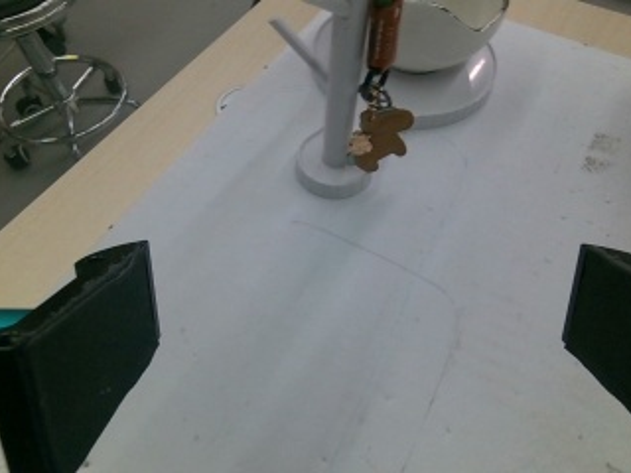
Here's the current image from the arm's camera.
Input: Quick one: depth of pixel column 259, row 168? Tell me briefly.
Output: The range from the camera to pixel column 259, row 168 is 33.1 centimetres.
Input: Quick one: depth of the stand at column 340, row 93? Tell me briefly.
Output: The range from the camera to the stand at column 340, row 93 is 26.2 centimetres.
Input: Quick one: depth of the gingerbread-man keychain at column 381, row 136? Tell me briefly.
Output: The range from the camera to the gingerbread-man keychain at column 381, row 136 is 28.3 centimetres.
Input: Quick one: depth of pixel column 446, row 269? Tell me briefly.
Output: The range from the camera to pixel column 446, row 269 is 29.0 centimetres.
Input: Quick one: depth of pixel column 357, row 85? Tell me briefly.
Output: The range from the camera to pixel column 357, row 85 is 26.0 centimetres.
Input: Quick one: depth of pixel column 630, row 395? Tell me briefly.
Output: The range from the camera to pixel column 630, row 395 is 7.8 centimetres.
